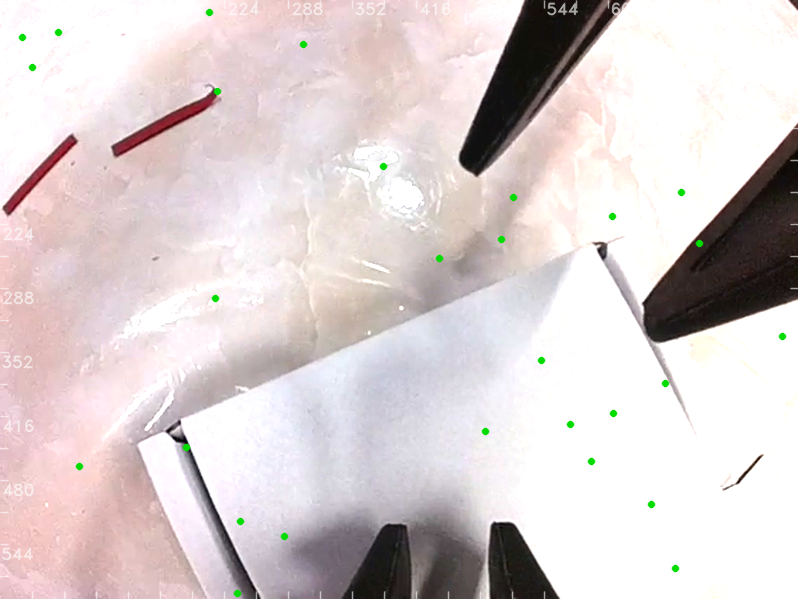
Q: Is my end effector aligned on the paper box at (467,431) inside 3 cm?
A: Yes.
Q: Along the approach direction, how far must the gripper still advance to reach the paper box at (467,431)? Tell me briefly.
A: The axial distance from the jaws to the paper box at (467,431) is 2.5 cm.
